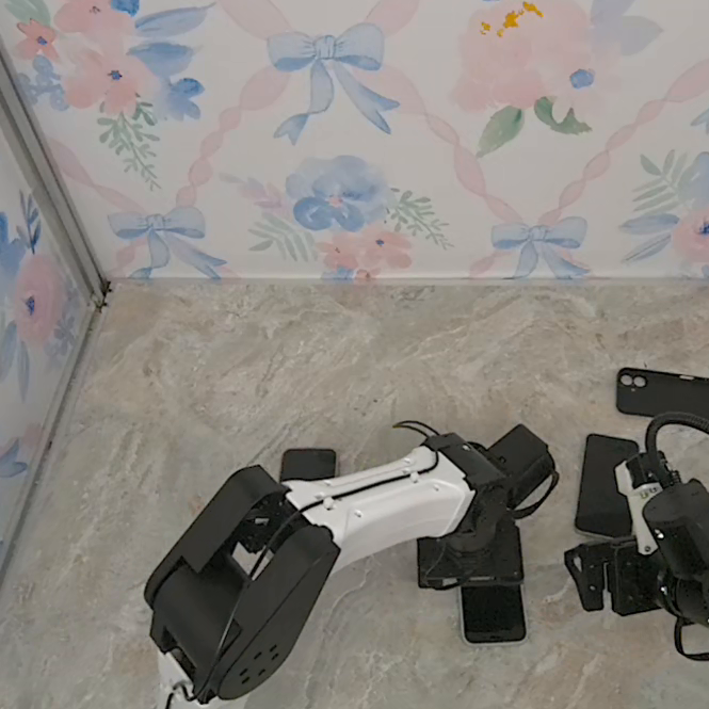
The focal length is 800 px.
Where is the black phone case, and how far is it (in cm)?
(704, 399), 110.3 cm
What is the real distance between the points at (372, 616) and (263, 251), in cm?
59.2
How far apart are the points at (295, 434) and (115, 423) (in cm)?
24.4
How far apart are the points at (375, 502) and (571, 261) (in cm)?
76.3
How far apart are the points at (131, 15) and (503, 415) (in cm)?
67.7
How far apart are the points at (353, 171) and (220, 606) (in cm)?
73.4
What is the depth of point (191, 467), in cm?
103.2
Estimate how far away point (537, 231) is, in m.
1.20
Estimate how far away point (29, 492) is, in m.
1.06
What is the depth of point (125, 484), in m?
1.01
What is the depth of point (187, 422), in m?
1.07
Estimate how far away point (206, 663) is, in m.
0.50
